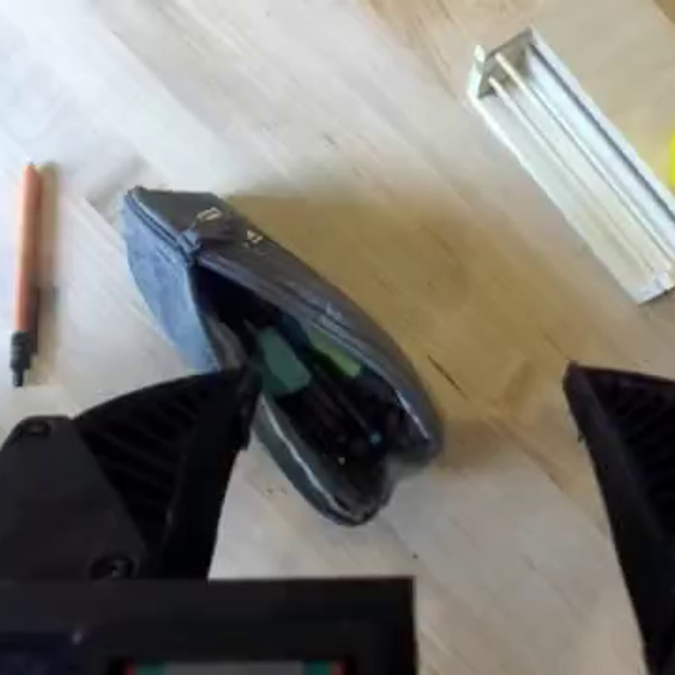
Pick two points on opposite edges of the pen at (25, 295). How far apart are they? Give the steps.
Actual size ≈ 14.9 cm
Endpoints: (21, 385), (33, 166)
Size in the image = √((33 − 21)² + (385 − 166)²) = 219 px
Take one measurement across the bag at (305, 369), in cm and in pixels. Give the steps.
Actual size ≈ 22.4 cm
Endpoints: (152, 192), (397, 476)
Size in the image = √((397 − 152)² + (476 − 192)²) = 375 px
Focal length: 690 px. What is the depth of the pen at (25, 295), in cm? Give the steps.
Depth = focal length × actual size / size in the image = 690 × 14.9 / 219 = 46.9 cm
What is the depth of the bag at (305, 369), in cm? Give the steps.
Depth = focal length × actual size / size in the image = 690 × 22.4 / 375 = 41.2 cm
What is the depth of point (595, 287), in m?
0.457
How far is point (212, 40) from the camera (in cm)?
48.5
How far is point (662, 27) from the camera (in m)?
0.428
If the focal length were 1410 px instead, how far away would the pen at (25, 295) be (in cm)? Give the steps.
Depth = focal length × actual size / size in the image = 1410 × 14.9 / 219 = 95.9 cm
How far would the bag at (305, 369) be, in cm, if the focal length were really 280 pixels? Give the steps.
Depth = focal length × actual size / size in the image = 280 × 22.4 / 375 = 16.7 cm
